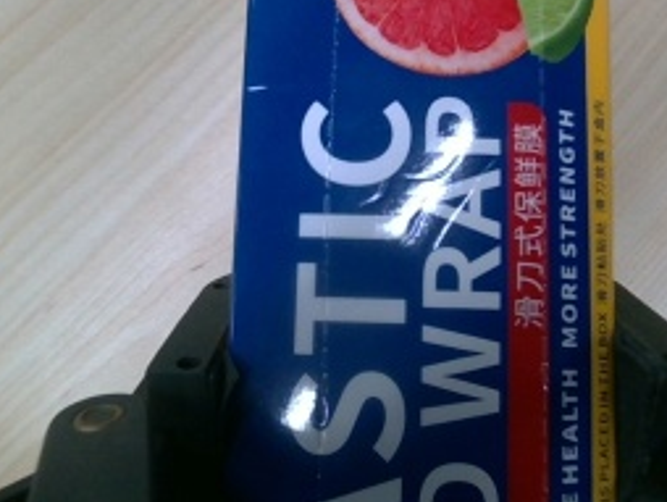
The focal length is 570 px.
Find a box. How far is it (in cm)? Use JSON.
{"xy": [424, 458], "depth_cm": 7.6}
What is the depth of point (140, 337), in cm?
17.3
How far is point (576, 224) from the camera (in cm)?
7.9
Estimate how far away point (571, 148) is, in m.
0.080
